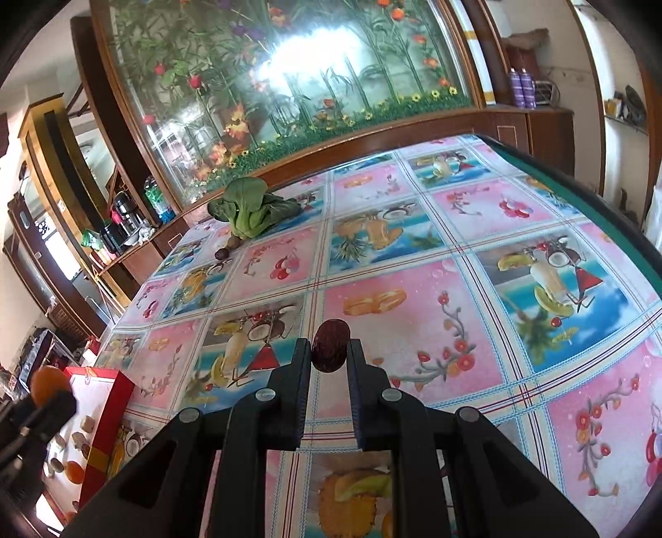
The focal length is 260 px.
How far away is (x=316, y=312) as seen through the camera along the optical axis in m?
0.229

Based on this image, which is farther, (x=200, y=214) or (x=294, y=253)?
(x=200, y=214)

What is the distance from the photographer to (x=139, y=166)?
1.200 m

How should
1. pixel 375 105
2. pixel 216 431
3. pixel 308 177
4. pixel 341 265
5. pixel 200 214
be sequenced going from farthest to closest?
pixel 200 214 → pixel 375 105 → pixel 308 177 → pixel 341 265 → pixel 216 431

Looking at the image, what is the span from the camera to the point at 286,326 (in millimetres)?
229

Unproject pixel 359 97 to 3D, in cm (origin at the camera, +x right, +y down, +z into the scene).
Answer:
(15.4, -90.5, 102.1)

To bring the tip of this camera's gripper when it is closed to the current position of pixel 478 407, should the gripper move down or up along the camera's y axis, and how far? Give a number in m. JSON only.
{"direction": "down", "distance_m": 0.038}

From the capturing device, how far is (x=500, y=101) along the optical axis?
3.037ft

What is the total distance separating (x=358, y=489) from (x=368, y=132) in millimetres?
1247

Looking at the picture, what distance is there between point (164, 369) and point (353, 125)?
126.3 centimetres

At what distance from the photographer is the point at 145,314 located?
0.377m

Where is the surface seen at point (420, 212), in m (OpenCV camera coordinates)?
(0.114, -0.084, 0.295)

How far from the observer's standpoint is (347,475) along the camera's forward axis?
0.373 ft

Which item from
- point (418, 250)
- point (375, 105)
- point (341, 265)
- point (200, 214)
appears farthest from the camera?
point (200, 214)

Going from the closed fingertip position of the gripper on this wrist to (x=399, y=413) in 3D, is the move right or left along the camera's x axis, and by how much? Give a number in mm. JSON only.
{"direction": "right", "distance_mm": 21}

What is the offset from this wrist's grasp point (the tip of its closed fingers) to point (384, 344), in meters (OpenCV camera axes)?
(0.040, 0.010, 0.048)

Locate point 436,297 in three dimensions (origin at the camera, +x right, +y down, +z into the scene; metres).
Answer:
(0.087, 0.014, 0.191)

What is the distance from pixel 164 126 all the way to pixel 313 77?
88.3cm

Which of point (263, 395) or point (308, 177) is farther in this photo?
point (308, 177)

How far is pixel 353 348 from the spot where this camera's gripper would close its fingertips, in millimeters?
21

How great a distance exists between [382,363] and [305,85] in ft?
4.323

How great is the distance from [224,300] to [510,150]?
55.4 cm

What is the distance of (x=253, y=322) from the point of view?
9.84 inches

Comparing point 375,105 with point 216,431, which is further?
point 375,105

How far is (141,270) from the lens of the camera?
1.383m

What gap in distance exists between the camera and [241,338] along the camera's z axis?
0.781ft

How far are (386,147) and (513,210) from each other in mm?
1013
